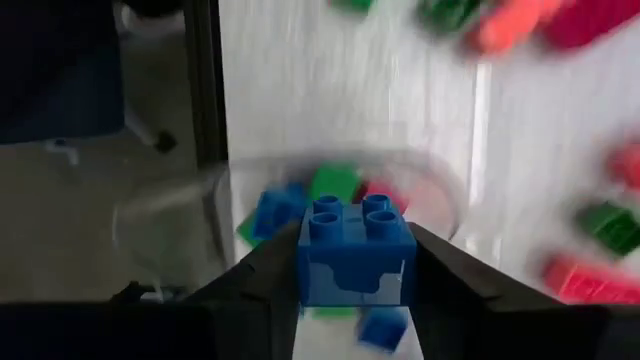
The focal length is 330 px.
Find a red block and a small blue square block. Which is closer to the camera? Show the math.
Red block: pixel (585, 283), depth ≈ 23.9 cm
Small blue square block: pixel (356, 241), depth ≈ 8.2 cm
Compare the depths: 8.2 < 23.9
Answer: small blue square block
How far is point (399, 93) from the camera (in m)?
0.24
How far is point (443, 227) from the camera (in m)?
0.26
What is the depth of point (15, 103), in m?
0.52
